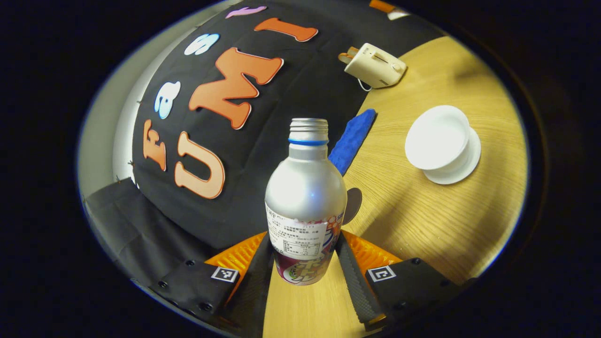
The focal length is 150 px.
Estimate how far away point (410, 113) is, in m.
0.202
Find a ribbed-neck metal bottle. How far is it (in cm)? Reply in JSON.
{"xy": [305, 194], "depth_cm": 8.1}
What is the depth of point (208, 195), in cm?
53.5
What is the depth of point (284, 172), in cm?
9.0
